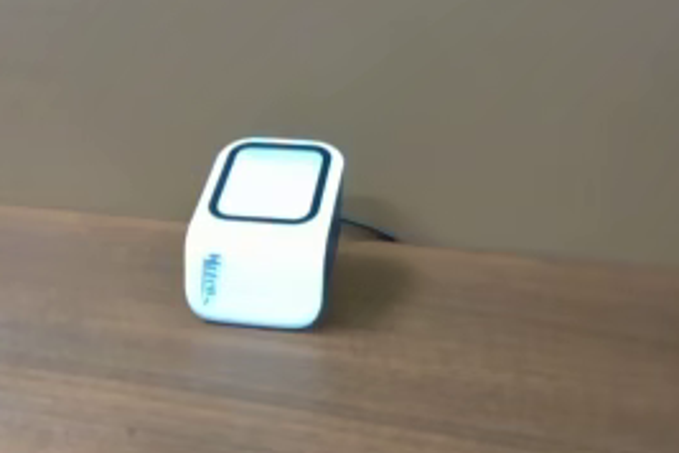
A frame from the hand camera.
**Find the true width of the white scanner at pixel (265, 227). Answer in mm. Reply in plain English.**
The white scanner at pixel (265, 227) is roughly 94mm across.

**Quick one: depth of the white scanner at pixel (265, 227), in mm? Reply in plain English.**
The camera is separated from the white scanner at pixel (265, 227) by 516mm.

